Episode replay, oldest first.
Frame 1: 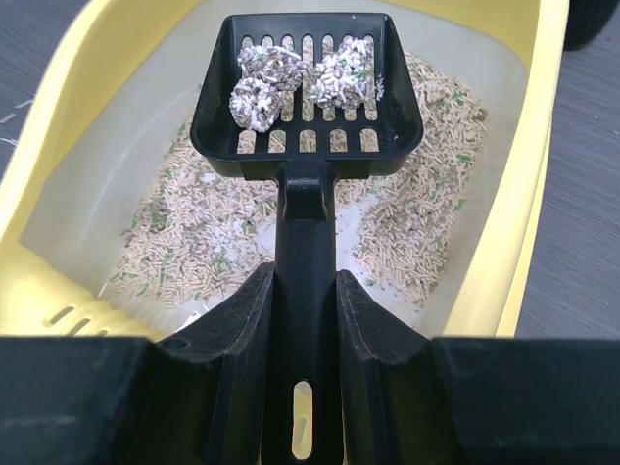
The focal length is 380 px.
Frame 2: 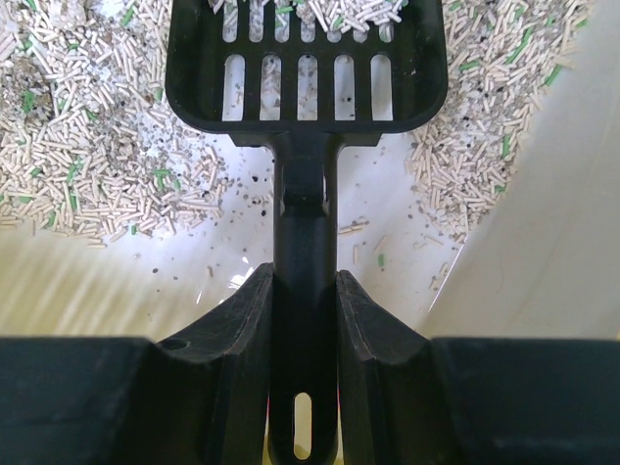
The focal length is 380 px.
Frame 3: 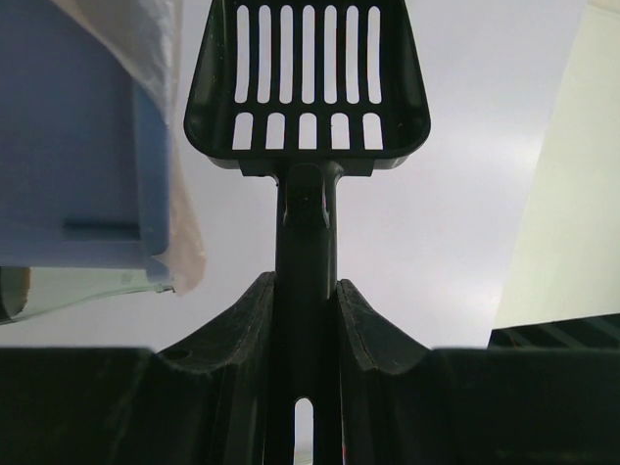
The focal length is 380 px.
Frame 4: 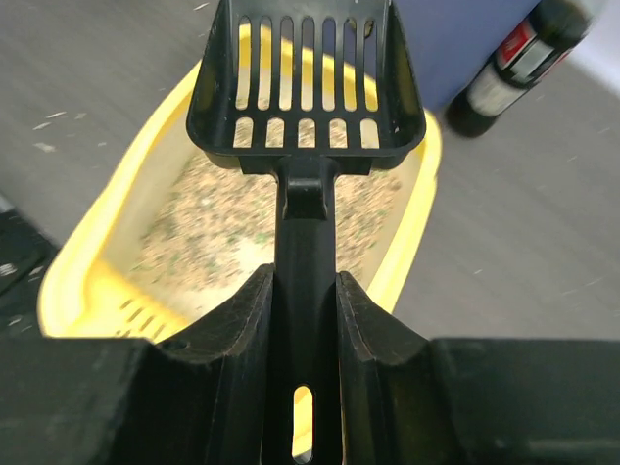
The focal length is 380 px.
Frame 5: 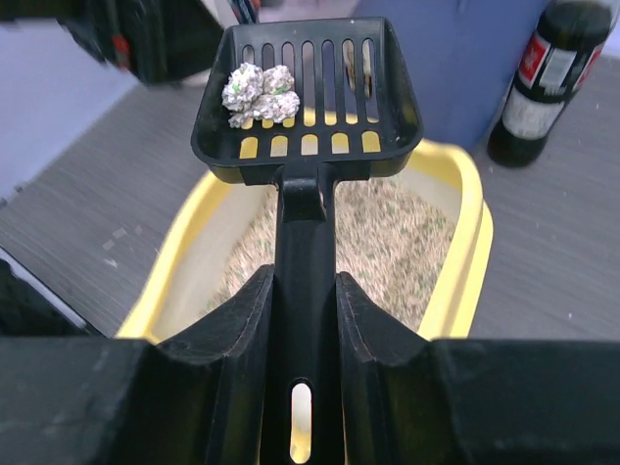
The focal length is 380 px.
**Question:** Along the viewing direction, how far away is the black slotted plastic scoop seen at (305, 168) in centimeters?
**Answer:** 14.0 centimetres

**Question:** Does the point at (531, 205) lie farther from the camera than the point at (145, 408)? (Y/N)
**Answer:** Y

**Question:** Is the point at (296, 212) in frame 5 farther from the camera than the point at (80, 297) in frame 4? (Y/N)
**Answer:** N

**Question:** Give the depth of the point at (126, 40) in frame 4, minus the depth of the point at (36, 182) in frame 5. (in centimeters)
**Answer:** -8.8 centimetres

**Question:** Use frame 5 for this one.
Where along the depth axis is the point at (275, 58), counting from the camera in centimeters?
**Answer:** 21.6 centimetres

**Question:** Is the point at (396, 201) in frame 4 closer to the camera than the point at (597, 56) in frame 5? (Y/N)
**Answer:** N

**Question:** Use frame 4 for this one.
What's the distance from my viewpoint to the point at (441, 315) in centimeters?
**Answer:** 45.1 centimetres

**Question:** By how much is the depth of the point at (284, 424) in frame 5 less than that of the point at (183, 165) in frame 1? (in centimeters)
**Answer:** 21.1 centimetres

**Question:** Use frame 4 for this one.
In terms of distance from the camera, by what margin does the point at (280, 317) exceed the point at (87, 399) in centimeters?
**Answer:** 9.2 centimetres

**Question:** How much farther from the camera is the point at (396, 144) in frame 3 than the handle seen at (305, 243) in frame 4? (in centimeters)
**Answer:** 4.2 centimetres

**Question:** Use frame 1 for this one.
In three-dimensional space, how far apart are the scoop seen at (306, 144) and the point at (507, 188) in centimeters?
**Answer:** 9.7 centimetres

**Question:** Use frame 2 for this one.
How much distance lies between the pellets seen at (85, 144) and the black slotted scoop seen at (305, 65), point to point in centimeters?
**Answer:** 10.8 centimetres

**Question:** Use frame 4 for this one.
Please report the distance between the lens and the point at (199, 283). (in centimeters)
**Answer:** 41.9 centimetres

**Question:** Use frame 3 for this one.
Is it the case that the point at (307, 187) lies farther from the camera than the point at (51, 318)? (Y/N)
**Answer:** N

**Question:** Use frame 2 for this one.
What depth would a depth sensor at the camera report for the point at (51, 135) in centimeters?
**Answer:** 17.7 centimetres

